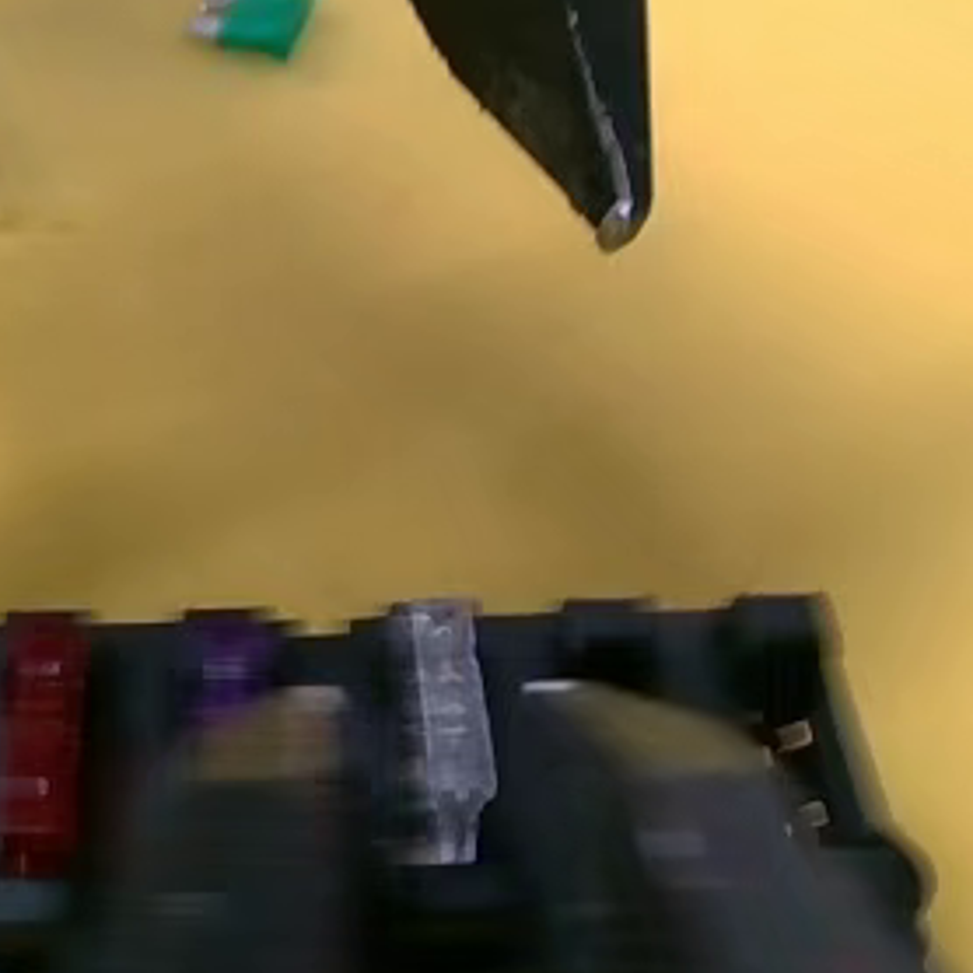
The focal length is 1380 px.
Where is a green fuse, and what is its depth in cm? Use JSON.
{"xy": [253, 12], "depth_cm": 20.6}
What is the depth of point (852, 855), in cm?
10.7
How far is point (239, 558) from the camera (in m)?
0.146
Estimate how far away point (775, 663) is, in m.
0.120
